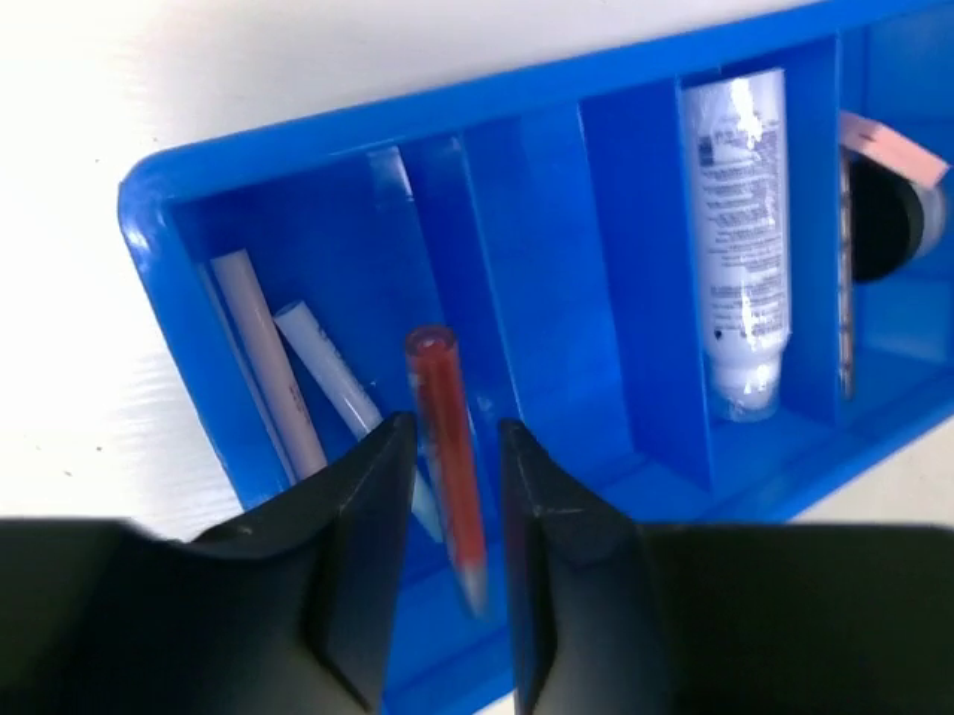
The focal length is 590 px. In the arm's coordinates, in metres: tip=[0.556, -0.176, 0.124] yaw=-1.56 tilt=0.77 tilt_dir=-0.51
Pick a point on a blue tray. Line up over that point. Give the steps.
Blue tray: pixel (509, 209)
Going straight down, the gripper lands at: (445, 422)
Gap right in the image ≈ 0.065 m
Gap up in the image ≈ 0.057 m
Image right, in the arm's axes = (cos(yaw), sin(yaw)) = (cos(-1.56), sin(-1.56)) = (0.011, -1.000)
Image up, in the arm's axes = (-sin(yaw), cos(yaw)) = (1.000, 0.011)
Move = gap right × image right + gap up × image up = 0.065 × (0.011, -1.000) + 0.057 × (1.000, 0.011) = (0.058, -0.064) m
Target = tip + move = (0.556, -0.176) + (0.058, -0.064) = (0.614, -0.240) m
Length of the move = √(0.058² + (-0.064)²) = 0.086 m
Lined up to begin with (within 0.02 m)? 0.086 ≥ 0.02, so no
